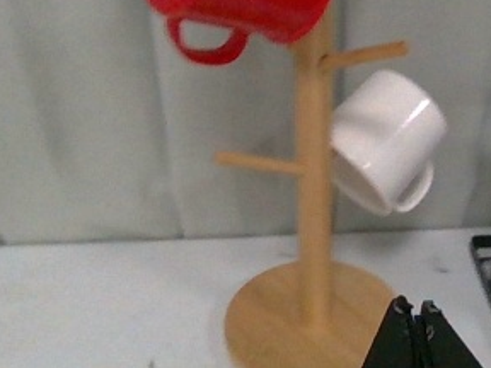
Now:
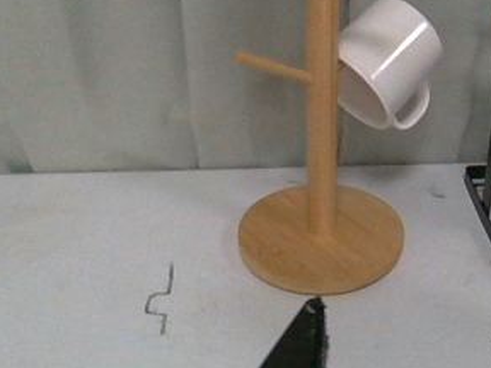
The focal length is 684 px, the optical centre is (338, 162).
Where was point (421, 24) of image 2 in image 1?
[422, 102]
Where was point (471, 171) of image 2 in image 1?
[478, 240]
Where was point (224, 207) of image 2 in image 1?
[209, 287]
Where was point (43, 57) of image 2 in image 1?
[9, 132]
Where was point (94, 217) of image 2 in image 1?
[69, 301]
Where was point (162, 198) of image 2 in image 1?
[143, 276]
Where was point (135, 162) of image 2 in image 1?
[114, 234]
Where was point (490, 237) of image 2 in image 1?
out of view
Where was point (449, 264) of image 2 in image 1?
hidden
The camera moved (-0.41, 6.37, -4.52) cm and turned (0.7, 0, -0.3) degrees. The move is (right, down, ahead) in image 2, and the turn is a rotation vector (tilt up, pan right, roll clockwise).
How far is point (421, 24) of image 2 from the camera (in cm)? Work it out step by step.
Same point in image 1: (422, 102)
Lens distortion: small
Corrected for the turn = (422, 102) rotated by (-0.7, 0, 0.3) degrees = (422, 111)
Parallax in y = 111 − 24 = 87 px
Pixels from centre = 111 − 162 = -51 px
Depth = (focal length × move down − pixels from centre × move ahead) / parallax = (684 × 6.37 − (-51) × (-4.52)) / 87 = (4357.08 − 230.52) / 87 = 4126.56 / 87 = 47.4 cm
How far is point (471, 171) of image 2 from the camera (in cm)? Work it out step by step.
Same point in image 1: (478, 240)
Lens distortion: small
Corrected for the turn = (478, 240) rotated by (-0.7, 0, 0.3) degrees = (478, 249)
Parallax in y = 249 − 171 = 78 px
Pixels from centre = 249 − 162 = 87 px
Depth = (focal length × move down − pixels from centre × move ahead) / parallax = (684 × 6.37 − 87 × (-4.52)) / 78 = (4357.08 − (-393.24)) / 78 = 4750.32 / 78 = 60.9 cm
